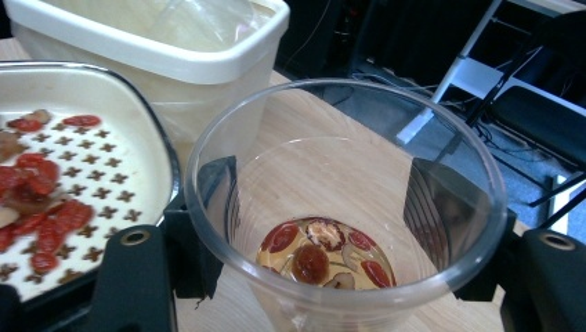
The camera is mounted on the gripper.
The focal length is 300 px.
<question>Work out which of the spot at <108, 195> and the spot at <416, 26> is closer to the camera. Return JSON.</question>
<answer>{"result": "spot at <108, 195>"}</answer>
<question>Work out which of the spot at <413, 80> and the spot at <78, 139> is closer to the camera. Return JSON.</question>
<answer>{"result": "spot at <78, 139>"}</answer>
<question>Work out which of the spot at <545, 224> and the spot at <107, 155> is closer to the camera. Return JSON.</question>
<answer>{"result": "spot at <107, 155>"}</answer>
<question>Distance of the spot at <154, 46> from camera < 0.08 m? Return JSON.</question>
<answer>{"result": false}</answer>
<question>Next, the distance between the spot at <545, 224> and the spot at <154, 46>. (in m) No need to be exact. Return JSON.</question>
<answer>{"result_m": 1.36}</answer>
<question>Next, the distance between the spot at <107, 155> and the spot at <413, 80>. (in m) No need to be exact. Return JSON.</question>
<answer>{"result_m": 2.11}</answer>
